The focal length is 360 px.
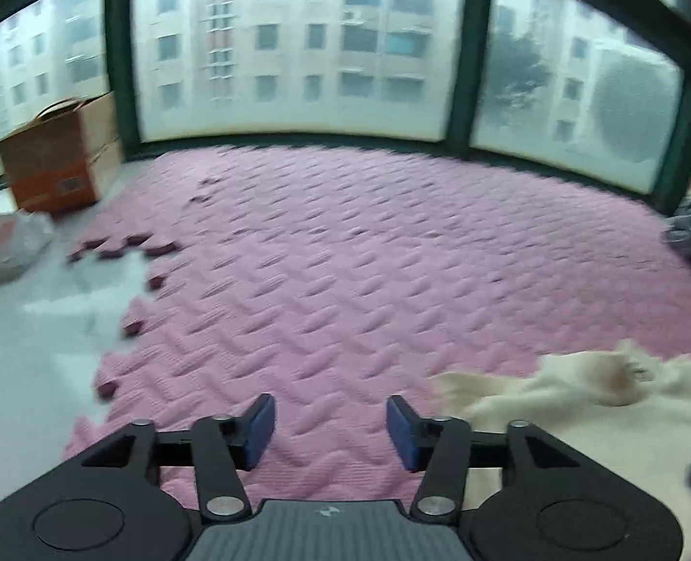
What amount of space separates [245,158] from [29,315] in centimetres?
36.9

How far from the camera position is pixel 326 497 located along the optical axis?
0.14m

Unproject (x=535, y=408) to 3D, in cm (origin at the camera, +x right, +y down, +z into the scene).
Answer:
(10.2, 6.5, 16.3)

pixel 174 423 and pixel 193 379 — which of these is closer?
pixel 174 423

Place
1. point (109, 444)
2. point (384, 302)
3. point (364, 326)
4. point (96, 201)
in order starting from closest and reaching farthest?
point (109, 444), point (364, 326), point (384, 302), point (96, 201)

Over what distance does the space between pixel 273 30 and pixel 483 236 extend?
18.75 inches

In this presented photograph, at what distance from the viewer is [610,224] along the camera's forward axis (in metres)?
0.47

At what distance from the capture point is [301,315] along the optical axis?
24.8cm

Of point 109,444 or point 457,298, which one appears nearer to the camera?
point 109,444

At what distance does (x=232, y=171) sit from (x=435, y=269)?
315 millimetres

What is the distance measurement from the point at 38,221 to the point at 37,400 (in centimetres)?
25.3

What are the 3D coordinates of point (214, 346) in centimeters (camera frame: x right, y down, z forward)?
(-8.4, 4.1, 21.8)

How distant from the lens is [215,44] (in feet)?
1.62

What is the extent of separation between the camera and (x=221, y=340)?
8.76 inches

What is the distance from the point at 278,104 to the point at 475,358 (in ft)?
1.79

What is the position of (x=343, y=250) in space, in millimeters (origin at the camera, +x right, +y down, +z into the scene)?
(-2, -26, 318)

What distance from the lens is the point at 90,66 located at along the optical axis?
459mm

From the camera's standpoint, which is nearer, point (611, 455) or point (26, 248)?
point (611, 455)

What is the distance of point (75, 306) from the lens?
251 mm

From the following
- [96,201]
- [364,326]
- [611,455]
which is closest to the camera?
[611,455]

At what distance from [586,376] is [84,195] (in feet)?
1.93

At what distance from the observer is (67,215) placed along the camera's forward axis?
39.2 centimetres

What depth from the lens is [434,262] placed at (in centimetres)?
31.4
